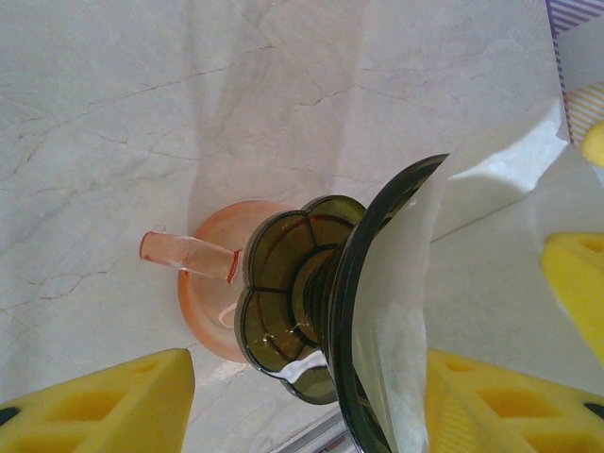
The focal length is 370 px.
If the dripper at (283, 274) got shoved toward the white coffee filter at (491, 245), would it move to the right from the camera's view?
yes
If a scanner moves across this frame left to right, which of the dripper at (283, 274) or the white coffee filter at (491, 245) gets scanned earlier?
the dripper
